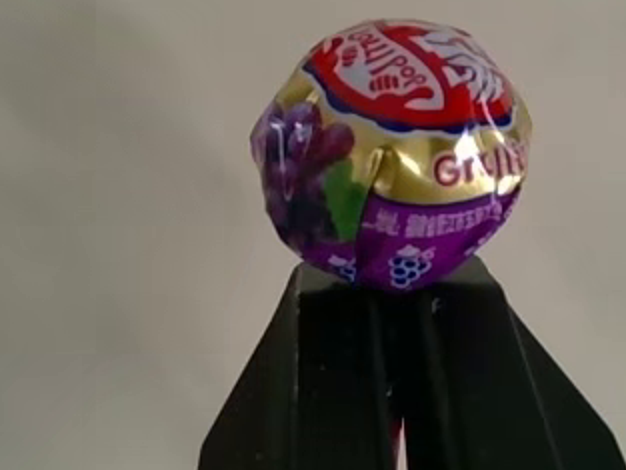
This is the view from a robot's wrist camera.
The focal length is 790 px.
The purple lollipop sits 72 mm from the camera.
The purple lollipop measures 28 mm across.
